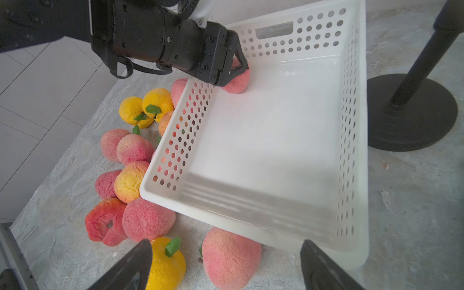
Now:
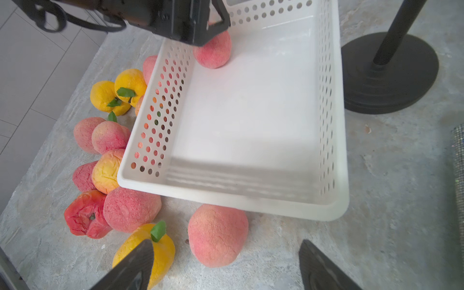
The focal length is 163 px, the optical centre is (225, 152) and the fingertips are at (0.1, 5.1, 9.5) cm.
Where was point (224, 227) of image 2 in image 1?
[239, 250]
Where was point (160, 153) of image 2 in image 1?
[179, 168]
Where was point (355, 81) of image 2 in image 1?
[372, 118]
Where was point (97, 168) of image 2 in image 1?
[120, 178]
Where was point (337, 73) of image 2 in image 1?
[362, 106]
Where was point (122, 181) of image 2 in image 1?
[144, 193]
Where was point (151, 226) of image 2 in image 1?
[167, 241]
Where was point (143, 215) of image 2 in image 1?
[159, 228]
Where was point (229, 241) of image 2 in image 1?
[243, 264]
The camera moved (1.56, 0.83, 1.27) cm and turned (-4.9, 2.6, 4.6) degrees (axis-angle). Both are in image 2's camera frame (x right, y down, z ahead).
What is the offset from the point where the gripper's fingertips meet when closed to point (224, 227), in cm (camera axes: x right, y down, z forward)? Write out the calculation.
Same point in image 1: (239, 250)
Lens distortion: small, but non-square pixels can throw off triangulation
Depth by eye ≈ 17.5 cm
Right of the camera ≈ 0.0 cm
Down from the camera ≈ 7.4 cm
From the fingertips = (right, down, depth) − fingertips = (0.0, 7.4, 17.5) − (0.1, 5.1, 9.5) = (-0.1, 2.3, 8.0) cm
Between the fingers? no
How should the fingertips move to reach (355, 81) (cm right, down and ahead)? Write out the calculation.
Same point in image 1: (372, 118)
Lens distortion: small, but non-square pixels can throw off triangulation
Depth by eye ≈ 21.4 cm
Right of the camera ≈ 17.2 cm
Down from the camera ≈ -8.8 cm
From the fingertips = (right, down, depth) − fingertips = (17.2, -8.8, 21.4) − (0.1, 5.1, 9.5) = (17.1, -13.9, 11.9) cm
Between the fingers? no
